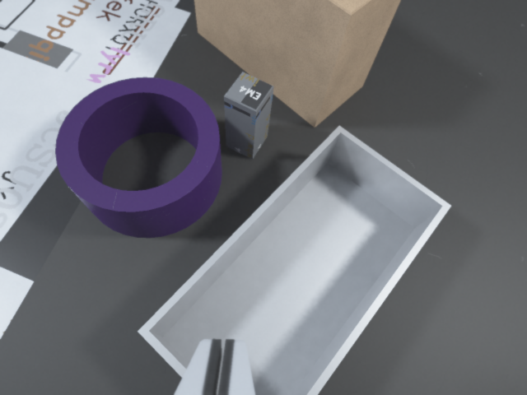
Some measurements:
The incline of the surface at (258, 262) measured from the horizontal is 0°.
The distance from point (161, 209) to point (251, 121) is 8 cm.
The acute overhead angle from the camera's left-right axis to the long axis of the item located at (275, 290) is 49°.
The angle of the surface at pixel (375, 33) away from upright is 0°.
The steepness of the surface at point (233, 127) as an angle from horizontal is 90°.
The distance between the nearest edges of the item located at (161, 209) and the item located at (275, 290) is 4 cm.
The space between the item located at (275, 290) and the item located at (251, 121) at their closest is 4 cm.
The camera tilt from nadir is 25°.
